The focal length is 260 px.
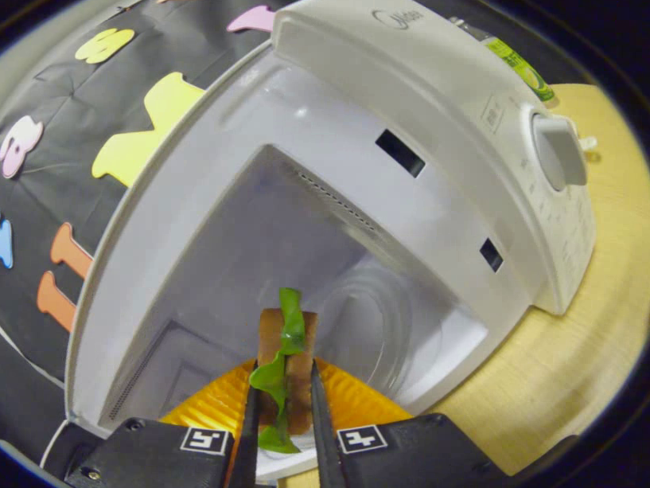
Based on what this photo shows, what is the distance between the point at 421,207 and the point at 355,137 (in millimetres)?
44

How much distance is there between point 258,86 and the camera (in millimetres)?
76

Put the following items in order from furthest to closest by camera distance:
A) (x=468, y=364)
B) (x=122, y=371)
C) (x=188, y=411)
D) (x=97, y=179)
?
1. (x=97, y=179)
2. (x=468, y=364)
3. (x=122, y=371)
4. (x=188, y=411)

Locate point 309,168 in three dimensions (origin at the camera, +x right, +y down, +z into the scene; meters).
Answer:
(-0.005, -0.032, 0.092)

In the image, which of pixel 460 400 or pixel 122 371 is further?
pixel 460 400

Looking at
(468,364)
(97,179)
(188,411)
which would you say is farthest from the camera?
(97,179)

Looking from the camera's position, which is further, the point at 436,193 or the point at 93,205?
the point at 93,205

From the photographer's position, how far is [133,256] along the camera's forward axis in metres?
0.079

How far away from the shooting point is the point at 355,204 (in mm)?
102

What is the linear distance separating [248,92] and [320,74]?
30 millimetres

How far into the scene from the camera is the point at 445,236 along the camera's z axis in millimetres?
115

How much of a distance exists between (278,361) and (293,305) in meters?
0.035

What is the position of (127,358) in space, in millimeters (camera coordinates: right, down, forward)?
(-103, 70, 92)

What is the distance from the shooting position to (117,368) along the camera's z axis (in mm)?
87

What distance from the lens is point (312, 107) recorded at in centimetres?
8.4

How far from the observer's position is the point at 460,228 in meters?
0.115

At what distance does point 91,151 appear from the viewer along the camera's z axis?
14.80 inches

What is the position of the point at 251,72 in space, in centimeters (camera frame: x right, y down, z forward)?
(-2.3, -7.5, 7.3)

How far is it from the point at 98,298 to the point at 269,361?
0.296 feet

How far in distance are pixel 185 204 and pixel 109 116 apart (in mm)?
645

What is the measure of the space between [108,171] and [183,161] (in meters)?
0.558

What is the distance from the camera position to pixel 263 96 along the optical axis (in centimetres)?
7.8

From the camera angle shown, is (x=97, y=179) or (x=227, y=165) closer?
(x=227, y=165)
